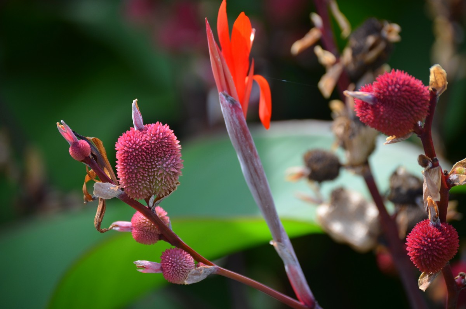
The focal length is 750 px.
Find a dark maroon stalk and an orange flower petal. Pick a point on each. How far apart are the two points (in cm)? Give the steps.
Dark maroon stalk: pixel (149, 215), depth ≈ 25.7 cm
Orange flower petal: pixel (240, 51), depth ≈ 27.2 cm
Gap in the image plane ≈ 6.6 cm
Depth gap = 27.2 - 25.7 = 1.5 cm
Straight-line distance = sqrt(gap in the image plane^2 + depth gap^2) = sqrt(6.6^2 + 1.5^2) = 6.8 cm
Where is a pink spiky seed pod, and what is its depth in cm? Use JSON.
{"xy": [149, 161], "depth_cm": 25.5}
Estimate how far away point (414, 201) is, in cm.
36.3
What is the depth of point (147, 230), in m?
0.267
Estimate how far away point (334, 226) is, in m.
0.394
